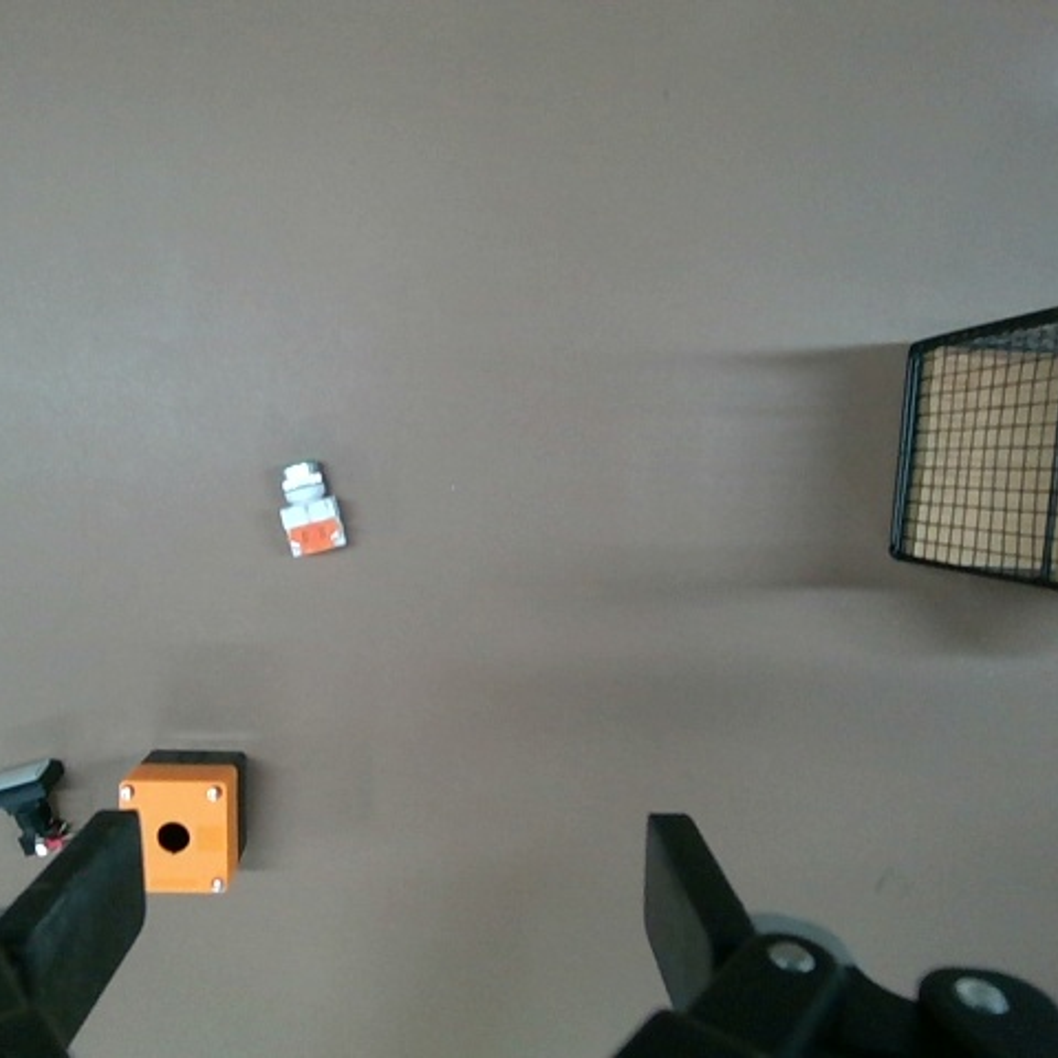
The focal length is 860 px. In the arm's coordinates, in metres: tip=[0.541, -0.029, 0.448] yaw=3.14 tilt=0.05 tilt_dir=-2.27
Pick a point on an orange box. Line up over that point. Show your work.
Orange box: at (184, 794)
Spot straight below the gripper: (415, 593)
Offset right in the image ≈ -0.156 m
Offset up in the image ≈ -0.124 m
Image right, in the arm's axes = (cos(yaw), sin(yaw)) = (cos(3.14), sin(3.14)) = (-1.000, 0.002)
Image up, in the arm's axes = (-sin(yaw), cos(yaw)) = (-0.002, -1.000)
Move = offset right × image right + offset up × image up = -0.156 × (-1.000, 0.002) + (-0.124) × (-0.002, -1.000) = (0.156, 0.124) m
Target = tip + move = (0.541, -0.029) + (0.156, 0.124) = (0.697, 0.095) m
Distance to move = √(0.156² + 0.124²) = 0.199 m
Lined up before moving (within 0.02 m)? 0.199 ≥ 0.02, so no
